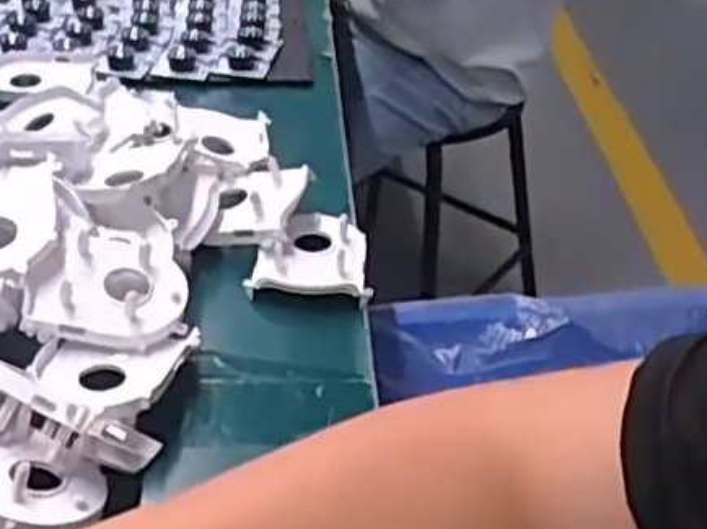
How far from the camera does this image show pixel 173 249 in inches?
22.04

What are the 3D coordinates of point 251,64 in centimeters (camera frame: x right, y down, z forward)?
(-8.1, -15.8, 79.0)

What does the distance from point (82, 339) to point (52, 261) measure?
4.2 cm

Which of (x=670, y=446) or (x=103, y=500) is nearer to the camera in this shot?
(x=670, y=446)

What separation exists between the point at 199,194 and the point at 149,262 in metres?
0.08

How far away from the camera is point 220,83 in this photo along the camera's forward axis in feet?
2.54

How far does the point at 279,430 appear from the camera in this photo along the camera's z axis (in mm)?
498

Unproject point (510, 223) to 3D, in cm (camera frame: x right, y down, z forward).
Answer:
(26.2, -6.8, 168.5)

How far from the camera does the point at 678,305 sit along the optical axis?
2.680ft

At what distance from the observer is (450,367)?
32.21 inches

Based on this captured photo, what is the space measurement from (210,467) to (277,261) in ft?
0.48

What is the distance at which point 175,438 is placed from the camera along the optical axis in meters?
0.49

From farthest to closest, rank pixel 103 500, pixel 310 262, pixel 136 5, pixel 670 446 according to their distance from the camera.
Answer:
pixel 136 5 → pixel 310 262 → pixel 103 500 → pixel 670 446

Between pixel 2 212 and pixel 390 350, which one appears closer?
pixel 2 212

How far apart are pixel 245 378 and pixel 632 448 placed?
0.24 metres

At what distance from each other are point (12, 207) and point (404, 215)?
1251mm

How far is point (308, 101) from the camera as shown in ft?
2.54

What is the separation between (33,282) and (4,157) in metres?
0.09

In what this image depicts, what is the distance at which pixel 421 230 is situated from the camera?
5.811ft

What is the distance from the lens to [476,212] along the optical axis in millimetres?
1682

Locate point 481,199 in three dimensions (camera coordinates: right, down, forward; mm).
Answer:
(208, -106, 1645)

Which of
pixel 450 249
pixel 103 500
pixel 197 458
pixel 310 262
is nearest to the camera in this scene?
pixel 103 500

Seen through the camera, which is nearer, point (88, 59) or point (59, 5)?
point (88, 59)
